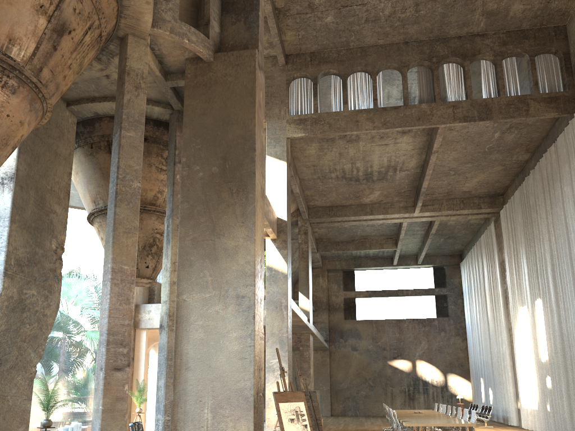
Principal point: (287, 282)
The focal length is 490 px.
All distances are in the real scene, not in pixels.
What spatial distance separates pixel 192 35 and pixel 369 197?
47.1 ft

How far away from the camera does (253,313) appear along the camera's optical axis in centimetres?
644

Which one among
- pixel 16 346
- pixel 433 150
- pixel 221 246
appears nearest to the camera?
pixel 221 246

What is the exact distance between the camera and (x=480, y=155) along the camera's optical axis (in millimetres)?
16943

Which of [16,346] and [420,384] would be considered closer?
[16,346]

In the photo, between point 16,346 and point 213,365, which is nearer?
point 213,365

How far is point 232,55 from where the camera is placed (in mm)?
7308

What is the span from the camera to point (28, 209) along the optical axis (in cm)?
744

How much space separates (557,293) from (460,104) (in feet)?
20.8

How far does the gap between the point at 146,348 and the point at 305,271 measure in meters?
8.62

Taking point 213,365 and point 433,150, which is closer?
point 213,365

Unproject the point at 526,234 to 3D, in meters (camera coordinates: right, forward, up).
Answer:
(8.38, 17.30, 1.68)

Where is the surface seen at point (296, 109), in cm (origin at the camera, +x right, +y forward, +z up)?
(28, 1495, 523)

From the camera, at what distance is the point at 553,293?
15100mm

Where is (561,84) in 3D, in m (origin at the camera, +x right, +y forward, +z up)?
(7.73, 13.94, 5.59)

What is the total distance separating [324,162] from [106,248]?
12251 mm

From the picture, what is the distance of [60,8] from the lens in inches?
211

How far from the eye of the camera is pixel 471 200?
2065 cm

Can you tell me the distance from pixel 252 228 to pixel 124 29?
126 inches

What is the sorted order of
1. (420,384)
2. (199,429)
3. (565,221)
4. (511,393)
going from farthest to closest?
(420,384)
(511,393)
(565,221)
(199,429)

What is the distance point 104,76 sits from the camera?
7824 mm

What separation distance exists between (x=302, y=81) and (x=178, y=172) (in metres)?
8.43

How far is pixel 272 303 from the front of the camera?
13488mm
